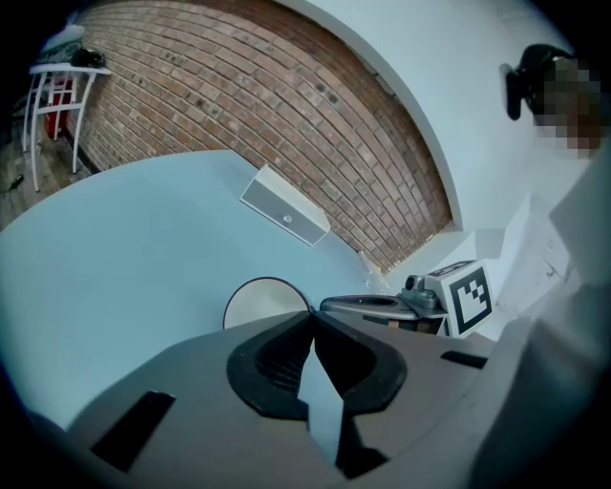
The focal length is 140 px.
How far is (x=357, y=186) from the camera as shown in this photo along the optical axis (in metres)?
0.643

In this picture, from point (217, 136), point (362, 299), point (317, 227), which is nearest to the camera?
point (362, 299)

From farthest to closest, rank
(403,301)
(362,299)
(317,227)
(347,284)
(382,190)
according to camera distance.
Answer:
(382,190) > (347,284) > (317,227) > (362,299) > (403,301)

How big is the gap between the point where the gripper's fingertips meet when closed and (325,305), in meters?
0.049

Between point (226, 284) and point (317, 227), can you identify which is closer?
point (226, 284)

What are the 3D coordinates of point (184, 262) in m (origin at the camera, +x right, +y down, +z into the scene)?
(-0.149, 0.024, 0.144)

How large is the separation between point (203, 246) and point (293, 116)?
595 mm

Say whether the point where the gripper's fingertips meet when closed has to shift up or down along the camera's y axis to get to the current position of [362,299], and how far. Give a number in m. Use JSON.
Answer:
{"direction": "down", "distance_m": 0.024}

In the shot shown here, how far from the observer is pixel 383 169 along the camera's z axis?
598 millimetres

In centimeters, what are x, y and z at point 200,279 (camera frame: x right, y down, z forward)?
(-12.8, 4.4, 14.9)

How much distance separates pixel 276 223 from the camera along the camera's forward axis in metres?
0.371

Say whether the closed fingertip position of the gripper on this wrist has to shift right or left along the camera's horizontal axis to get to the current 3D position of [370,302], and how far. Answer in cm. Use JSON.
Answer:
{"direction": "right", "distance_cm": 7.9}

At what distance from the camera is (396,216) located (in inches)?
29.08

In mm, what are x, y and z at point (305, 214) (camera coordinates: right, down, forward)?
(-5, -73, 366)

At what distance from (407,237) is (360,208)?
0.415 m

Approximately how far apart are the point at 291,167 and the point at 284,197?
33.1cm

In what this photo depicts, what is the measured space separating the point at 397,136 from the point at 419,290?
716 mm

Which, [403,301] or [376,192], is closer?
[403,301]

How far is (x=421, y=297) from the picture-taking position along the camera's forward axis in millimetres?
128

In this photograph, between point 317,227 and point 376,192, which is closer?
point 317,227

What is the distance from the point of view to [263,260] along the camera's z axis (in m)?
0.252

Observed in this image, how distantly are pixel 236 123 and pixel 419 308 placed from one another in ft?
2.530

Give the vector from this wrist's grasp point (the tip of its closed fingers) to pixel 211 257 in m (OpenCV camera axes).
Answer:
(-0.141, -0.033, 0.069)

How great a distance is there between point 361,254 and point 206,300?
0.815m

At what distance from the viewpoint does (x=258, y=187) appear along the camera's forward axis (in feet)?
1.000

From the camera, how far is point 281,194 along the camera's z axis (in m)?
0.330

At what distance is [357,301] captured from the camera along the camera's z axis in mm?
175
